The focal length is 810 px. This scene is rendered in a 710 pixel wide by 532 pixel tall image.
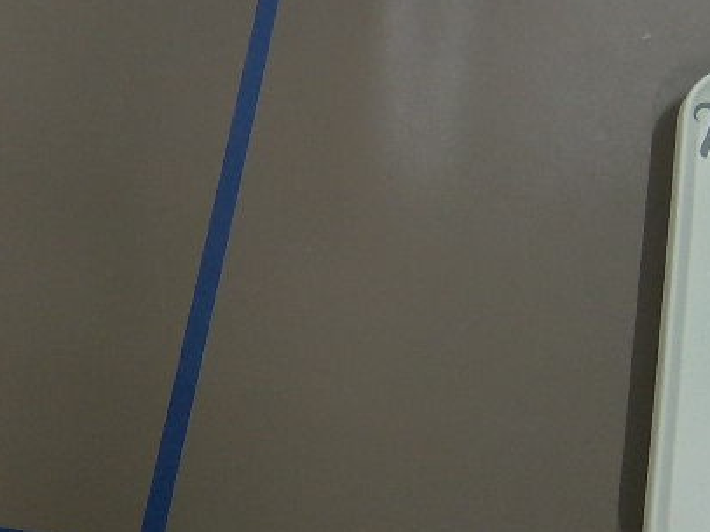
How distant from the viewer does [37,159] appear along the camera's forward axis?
1.219ft

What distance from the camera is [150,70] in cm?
39.1

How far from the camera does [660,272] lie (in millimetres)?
407

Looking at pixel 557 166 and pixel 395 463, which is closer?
pixel 395 463

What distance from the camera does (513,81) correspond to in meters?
0.420

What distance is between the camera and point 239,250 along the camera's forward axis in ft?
1.235

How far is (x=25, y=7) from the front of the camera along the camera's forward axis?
0.389 m

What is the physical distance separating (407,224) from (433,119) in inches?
2.22

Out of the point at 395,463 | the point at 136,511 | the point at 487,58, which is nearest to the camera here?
the point at 136,511

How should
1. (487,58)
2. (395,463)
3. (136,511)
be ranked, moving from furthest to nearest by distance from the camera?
(487,58) > (395,463) > (136,511)

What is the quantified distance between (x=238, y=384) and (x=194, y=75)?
0.152 metres

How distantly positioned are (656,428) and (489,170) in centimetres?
14.4

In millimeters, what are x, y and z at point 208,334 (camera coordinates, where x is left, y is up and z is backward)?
(67, -31, -364)

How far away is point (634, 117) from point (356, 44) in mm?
146

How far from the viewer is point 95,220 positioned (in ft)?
1.210

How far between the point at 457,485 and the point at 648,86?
228 mm

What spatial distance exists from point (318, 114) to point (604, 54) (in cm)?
15.4

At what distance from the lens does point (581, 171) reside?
0.414 meters

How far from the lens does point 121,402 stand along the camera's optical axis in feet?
1.151

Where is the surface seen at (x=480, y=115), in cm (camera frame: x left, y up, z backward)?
(-6.2, 7.5, -41.3)

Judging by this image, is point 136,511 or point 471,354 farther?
point 471,354

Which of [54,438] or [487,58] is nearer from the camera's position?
[54,438]

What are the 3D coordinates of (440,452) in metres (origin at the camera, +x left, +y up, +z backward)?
(-0.039, -0.085, -0.368)
